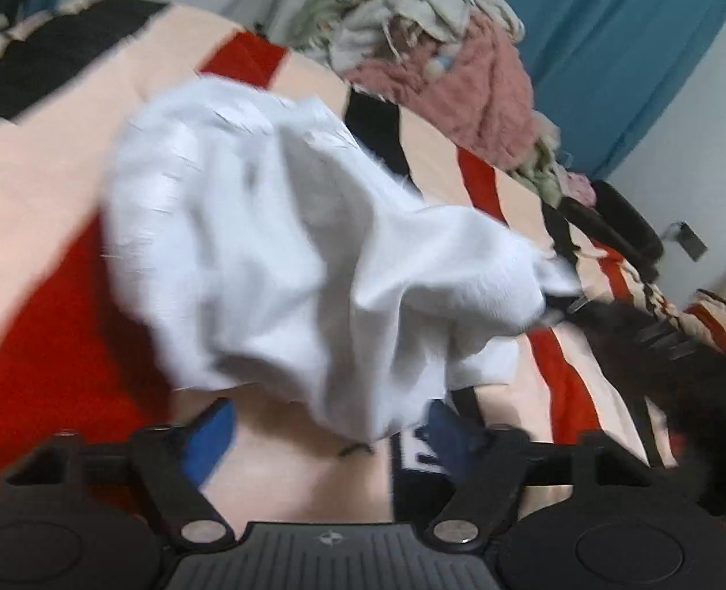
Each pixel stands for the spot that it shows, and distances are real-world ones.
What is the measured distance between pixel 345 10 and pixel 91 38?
3.633ft

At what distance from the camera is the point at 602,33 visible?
1.438 meters

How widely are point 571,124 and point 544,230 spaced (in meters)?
1.453

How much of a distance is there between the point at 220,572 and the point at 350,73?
1.285 meters

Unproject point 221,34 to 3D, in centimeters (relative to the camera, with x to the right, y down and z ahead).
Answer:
(-18.9, -36.2, 48.9)

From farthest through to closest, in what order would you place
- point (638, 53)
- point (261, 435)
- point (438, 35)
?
point (638, 53), point (438, 35), point (261, 435)

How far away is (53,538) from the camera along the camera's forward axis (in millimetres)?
48

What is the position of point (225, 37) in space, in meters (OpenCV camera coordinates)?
(-0.182, -0.355, 0.488)

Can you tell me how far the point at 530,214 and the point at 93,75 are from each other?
0.666 m

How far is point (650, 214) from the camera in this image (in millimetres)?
1674

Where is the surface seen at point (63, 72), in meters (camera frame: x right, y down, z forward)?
(-0.243, -0.188, 0.253)

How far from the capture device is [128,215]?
129mm

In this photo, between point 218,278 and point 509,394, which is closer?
point 218,278

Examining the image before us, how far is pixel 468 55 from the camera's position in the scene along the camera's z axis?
105.9 cm

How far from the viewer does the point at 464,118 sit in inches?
43.46

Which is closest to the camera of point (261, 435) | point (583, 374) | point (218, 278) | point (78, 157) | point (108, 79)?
point (218, 278)

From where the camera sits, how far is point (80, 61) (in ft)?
0.900

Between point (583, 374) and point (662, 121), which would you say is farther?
point (662, 121)

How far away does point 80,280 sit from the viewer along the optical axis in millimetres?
172

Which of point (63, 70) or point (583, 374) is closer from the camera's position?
point (63, 70)

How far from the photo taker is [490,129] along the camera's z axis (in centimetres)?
118.2

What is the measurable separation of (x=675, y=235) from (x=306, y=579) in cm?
203.9

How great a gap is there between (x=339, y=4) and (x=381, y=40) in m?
0.255
